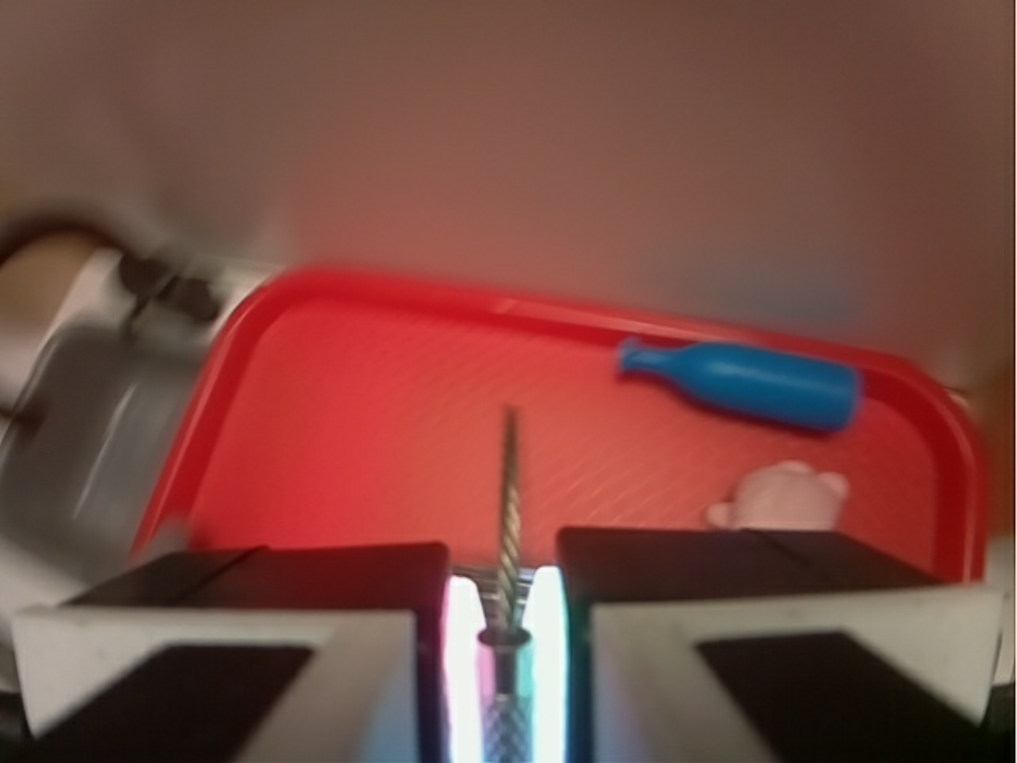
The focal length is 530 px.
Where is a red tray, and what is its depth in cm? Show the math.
Pixel: (396, 398)
Opposite edges: (191, 408), (978, 442)
Span in pixels = √((978 - 191)² + (442 - 408)²) = 788 px
Physical span ≈ 41.9 cm
Distance = focal length · physical span / span in pixels = 530 · 41.9 / 788 = 28.2 cm
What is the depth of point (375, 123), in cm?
23.3
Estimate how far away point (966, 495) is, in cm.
22.6
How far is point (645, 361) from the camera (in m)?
0.267
